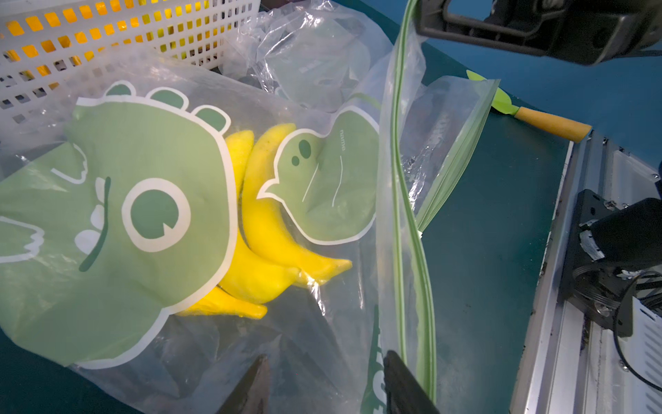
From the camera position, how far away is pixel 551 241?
28.2 cm

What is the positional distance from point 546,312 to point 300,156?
0.936 feet

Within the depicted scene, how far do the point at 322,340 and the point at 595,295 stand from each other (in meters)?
0.28

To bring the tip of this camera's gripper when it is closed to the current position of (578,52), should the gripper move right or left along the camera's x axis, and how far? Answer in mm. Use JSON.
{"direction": "right", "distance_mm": 133}

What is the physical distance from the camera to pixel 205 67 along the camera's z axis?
0.28m

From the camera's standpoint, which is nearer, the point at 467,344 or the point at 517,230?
the point at 467,344

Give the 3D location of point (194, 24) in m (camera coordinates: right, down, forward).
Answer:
(-0.138, -0.184, 0.238)

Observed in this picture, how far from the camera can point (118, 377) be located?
0.14 metres

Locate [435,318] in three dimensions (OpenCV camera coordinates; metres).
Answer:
(0.096, 0.086, 0.207)

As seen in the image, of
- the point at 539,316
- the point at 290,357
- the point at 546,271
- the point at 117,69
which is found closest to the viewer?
the point at 290,357

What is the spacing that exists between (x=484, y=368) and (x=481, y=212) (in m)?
0.16

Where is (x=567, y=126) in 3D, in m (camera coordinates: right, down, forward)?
(0.387, -0.135, 0.375)

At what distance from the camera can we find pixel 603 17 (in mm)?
113

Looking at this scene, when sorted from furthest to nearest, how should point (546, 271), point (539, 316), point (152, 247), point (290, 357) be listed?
point (546, 271)
point (539, 316)
point (290, 357)
point (152, 247)

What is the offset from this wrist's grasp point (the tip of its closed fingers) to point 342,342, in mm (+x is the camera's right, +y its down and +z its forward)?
(10, 40, 81)

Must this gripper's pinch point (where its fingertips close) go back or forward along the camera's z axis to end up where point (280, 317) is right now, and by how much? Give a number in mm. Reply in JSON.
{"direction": "forward", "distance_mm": 81}

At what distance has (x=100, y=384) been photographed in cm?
14.1

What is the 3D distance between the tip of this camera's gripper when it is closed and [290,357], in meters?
0.09

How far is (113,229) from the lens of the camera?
13.2cm

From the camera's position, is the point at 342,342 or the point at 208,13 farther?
the point at 208,13

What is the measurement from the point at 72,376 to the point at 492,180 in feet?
1.42

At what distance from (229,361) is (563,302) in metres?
0.33

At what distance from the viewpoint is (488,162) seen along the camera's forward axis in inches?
12.77

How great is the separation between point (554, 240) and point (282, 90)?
372mm

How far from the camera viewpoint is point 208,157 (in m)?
0.14

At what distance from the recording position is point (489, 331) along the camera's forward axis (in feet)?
0.70
